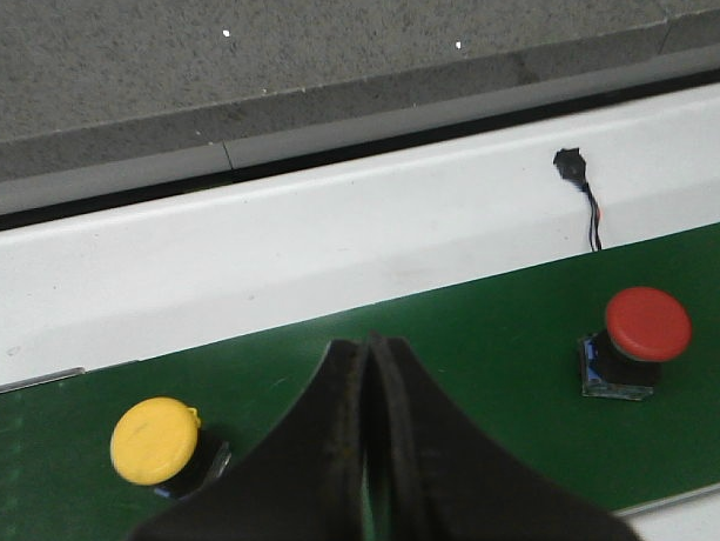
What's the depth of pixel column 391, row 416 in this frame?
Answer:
The scene depth at pixel column 391, row 416 is 88 mm.
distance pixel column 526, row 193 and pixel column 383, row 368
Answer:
Straight-line distance, pixel column 526, row 193 to pixel column 383, row 368: 421 mm.
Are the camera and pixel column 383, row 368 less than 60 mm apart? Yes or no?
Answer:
No.
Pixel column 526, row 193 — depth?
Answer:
The depth of pixel column 526, row 193 is 492 mm.
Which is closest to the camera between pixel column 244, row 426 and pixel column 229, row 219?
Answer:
Between pixel column 244, row 426 and pixel column 229, row 219, the one more in the foreground is pixel column 244, row 426.
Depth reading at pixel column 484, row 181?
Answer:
Pixel column 484, row 181 is at a depth of 502 mm.
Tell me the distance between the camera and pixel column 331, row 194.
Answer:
Pixel column 331, row 194 has a depth from the camera of 503 mm.
